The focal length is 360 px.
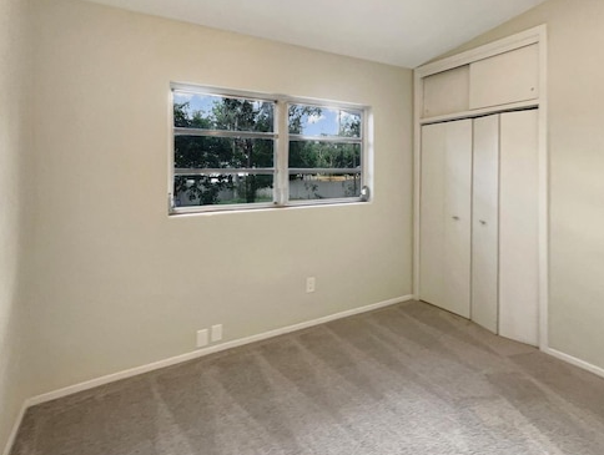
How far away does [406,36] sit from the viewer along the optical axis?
9.73 feet

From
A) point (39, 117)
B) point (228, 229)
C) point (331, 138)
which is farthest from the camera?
point (331, 138)

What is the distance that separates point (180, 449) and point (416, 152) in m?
3.16

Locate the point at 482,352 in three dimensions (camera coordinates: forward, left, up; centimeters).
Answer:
(271, -138, -95)

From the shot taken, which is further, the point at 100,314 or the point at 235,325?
the point at 235,325

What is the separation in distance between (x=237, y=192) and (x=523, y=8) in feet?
8.62

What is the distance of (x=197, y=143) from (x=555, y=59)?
2701 millimetres

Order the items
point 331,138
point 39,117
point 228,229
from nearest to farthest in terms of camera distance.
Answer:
point 39,117 < point 228,229 < point 331,138

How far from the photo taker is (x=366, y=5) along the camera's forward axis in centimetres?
252

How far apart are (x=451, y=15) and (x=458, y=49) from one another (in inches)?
22.3

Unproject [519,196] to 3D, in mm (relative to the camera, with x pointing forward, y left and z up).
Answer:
(2774, -1742, 252)

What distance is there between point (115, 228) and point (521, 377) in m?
2.84

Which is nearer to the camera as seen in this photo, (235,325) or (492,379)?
(492,379)

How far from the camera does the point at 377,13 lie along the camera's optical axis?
2.61 m

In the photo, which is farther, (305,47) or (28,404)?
(305,47)

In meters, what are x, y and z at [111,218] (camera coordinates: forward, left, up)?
(2.44, 1.21, 0.06)

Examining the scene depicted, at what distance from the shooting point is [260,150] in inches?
120

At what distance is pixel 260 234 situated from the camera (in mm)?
2976

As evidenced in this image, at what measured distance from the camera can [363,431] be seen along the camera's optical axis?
6.33 feet

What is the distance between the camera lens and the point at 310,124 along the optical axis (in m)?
3.26

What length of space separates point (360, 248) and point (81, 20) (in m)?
2.68

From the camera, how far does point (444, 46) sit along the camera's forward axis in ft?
10.4

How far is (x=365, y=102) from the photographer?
3.39 metres
